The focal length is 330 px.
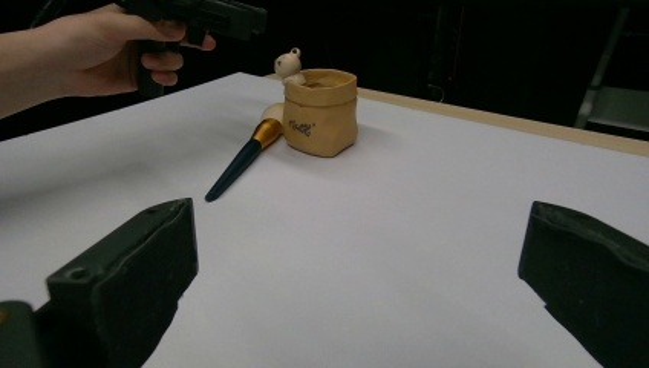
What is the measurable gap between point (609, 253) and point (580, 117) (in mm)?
1697

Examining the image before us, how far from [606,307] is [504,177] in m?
0.273

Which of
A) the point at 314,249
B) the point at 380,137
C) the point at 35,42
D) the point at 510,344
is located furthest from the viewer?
the point at 380,137

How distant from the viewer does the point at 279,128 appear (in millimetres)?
401

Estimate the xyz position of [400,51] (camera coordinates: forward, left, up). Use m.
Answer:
(1.723, -0.396, 0.686)

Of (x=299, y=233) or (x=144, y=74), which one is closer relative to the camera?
(x=299, y=233)

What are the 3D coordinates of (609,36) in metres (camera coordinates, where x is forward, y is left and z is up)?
(1.241, -1.073, 0.553)

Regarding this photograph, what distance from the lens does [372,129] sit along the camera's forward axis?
0.416 metres

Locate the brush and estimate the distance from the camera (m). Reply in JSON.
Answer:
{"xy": [244, 163], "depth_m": 0.347}

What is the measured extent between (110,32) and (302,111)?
17.9cm

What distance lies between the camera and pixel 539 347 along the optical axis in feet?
0.569

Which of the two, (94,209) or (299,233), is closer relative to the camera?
(299,233)

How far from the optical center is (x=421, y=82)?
1.737 meters

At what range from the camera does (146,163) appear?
0.381m

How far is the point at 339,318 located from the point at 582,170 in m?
0.271

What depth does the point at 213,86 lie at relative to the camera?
2.077 ft

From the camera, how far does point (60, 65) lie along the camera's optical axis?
0.282 metres

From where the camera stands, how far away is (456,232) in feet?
0.825

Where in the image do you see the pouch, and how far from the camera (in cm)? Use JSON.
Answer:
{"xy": [320, 111], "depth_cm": 33.6}
